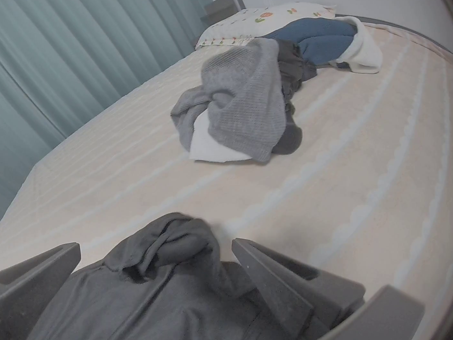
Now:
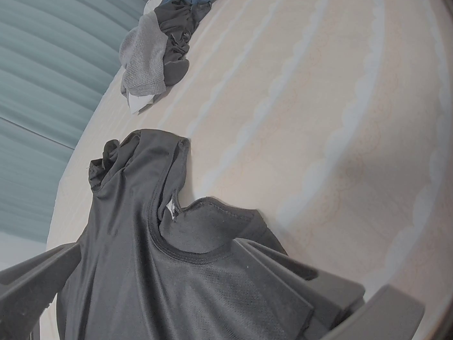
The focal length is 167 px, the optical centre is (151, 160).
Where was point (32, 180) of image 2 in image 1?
[7, 148]
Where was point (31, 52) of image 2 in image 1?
[68, 16]
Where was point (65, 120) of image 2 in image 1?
[69, 103]
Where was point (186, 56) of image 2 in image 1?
[295, 120]
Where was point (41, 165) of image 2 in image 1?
[24, 138]
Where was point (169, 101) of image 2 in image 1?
[272, 181]
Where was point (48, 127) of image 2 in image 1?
[48, 102]
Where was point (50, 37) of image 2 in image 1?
[95, 12]
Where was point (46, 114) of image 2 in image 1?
[52, 88]
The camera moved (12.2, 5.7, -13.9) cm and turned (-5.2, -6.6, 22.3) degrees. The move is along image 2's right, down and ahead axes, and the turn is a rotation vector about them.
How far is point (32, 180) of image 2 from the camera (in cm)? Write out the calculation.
In image 1: (7, 148)
Lens distortion: too large to triangulate
Depth: about 156.7 cm
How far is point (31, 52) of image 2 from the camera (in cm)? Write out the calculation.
In image 1: (68, 16)
Lens distortion: too large to triangulate
Depth: about 102.6 cm
